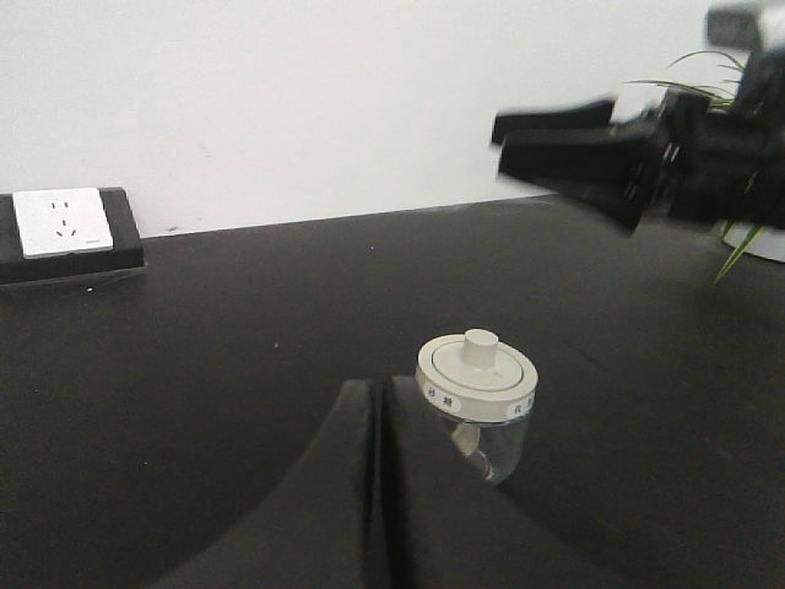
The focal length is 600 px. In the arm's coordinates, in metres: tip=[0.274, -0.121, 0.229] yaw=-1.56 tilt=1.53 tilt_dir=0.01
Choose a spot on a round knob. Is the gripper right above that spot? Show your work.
Round knob: pixel (478, 352)
Where the gripper would land: below the picture
Error right in the picture ~ 0.079 m
Error up in the picture ~ 0.231 m
Picture right, in the arm's axes = (cos(yaw), sin(yaw)) = (cos(-1.56), sin(-1.56)) = (0.011, -1.000)
Picture up, in the arm's axes = (-sin(yaw), cos(yaw)) = (1.000, 0.011)
Move = error right * picture right + error up * picture up = 0.079 * (0.011, -1.000) + 0.231 * (1.000, 0.011) = (0.232, -0.076) m
New position = tip + move = (0.274, -0.121) + (0.232, -0.076) = (0.506, -0.197) m
Distance to move = sqrt(0.232**2 + (-0.076)**2) = 0.244 m
Lined up (within 0.02 m)? 0.244 >= 0.02, so no
